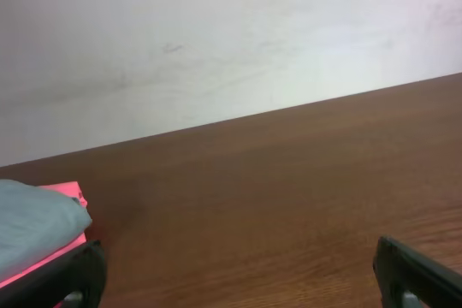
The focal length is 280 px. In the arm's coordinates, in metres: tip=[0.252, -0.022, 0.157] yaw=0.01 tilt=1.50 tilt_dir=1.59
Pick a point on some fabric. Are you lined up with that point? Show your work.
Fabric: pixel (27, 219)
Going straight down, the gripper lands: below the picture
Error right in the picture ≈ -0.232 m
Error up in the picture ≈ 0.141 m
Picture right, in the arm's axes = (cos(yaw), sin(yaw)) = (cos(0.01), sin(0.01)) = (1.000, 0.010)
Picture up, in the arm's axes = (-sin(yaw), cos(yaw)) = (-0.010, 1.000)
Move = error right × picture right + error up × picture up = -0.232 × (1.000, 0.010) + 0.141 × (-0.010, 1.000) = (-0.233, 0.139) m
New position = tip + move = (0.252, -0.022) + (-0.233, 0.139) = (0.019, 0.117) m
Distance to move = √((-0.233)² + 0.139²) = 0.271 m
Lined up (within 0.02 m)? 0.271 ≥ 0.02, so no
